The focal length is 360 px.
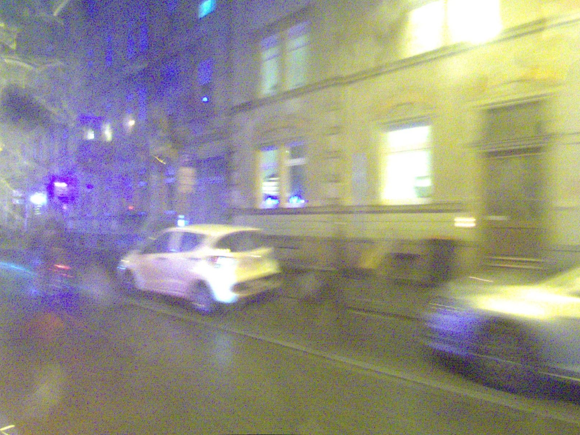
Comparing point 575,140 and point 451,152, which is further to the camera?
point 451,152

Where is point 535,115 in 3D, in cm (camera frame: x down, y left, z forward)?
(-255, -632, 981)

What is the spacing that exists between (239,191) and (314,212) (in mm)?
3103

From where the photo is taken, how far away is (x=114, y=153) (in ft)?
57.7

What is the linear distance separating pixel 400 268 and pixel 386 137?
317 cm

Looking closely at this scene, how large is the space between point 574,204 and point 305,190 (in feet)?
18.9

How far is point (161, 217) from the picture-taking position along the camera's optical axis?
1472 cm

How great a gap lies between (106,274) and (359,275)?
287 inches

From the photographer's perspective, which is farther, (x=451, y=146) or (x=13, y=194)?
(x=13, y=194)

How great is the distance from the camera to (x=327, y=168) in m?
9.87

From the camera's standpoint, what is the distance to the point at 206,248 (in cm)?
614

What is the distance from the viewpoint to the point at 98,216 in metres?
18.4

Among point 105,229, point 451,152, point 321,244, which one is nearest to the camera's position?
point 451,152

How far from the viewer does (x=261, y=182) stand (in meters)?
11.6

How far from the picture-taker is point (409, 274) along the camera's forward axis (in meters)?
8.60

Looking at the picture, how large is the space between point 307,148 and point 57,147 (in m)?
19.7

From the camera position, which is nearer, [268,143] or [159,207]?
[268,143]

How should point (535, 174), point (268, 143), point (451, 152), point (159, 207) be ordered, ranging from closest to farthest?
point (535, 174)
point (451, 152)
point (268, 143)
point (159, 207)

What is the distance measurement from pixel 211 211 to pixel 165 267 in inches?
268

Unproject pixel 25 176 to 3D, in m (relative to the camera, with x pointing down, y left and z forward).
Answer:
(-2.60, 17.18, 22.38)

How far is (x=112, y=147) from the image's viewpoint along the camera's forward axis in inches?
697

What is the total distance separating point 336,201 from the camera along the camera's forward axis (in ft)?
31.7

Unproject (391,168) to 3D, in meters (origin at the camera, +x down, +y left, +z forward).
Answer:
(-1.21, -2.59, 9.49)
